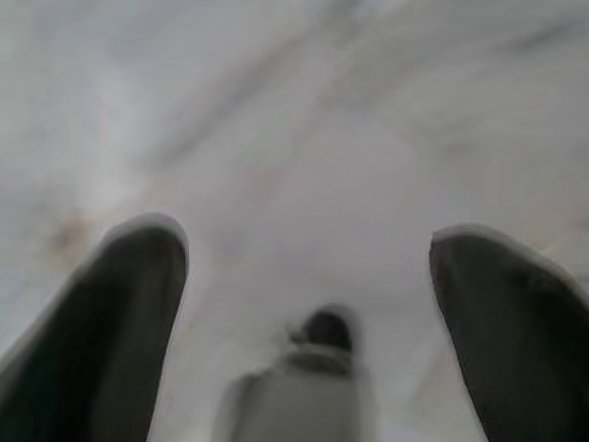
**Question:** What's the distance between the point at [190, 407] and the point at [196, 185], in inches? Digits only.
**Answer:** 11.5

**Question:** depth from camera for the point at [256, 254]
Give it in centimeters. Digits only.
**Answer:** 65.0

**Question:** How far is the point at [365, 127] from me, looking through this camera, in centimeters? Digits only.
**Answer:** 65.3

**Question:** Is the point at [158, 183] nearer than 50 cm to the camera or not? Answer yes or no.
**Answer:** No.

